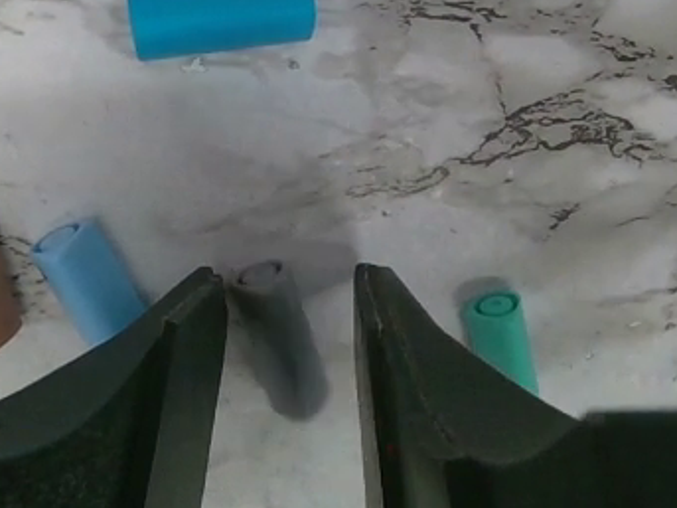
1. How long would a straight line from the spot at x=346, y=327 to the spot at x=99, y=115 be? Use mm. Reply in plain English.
As the crow flies, the spot at x=346, y=327 to the spot at x=99, y=115 is 66 mm.
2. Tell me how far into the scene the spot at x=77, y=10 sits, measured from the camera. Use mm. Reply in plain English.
Relative to the camera, the spot at x=77, y=10 sits at a depth of 127 mm.
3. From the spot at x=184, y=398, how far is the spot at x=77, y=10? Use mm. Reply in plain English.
The 3D distance between the spot at x=184, y=398 and the spot at x=77, y=10 comes to 66 mm.
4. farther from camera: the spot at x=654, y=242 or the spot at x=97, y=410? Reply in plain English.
Between the spot at x=654, y=242 and the spot at x=97, y=410, the more distant from the lens is the spot at x=654, y=242.
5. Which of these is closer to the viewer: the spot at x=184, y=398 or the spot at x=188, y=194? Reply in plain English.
Comparing the spot at x=184, y=398 with the spot at x=188, y=194, the nearer to the camera is the spot at x=184, y=398.
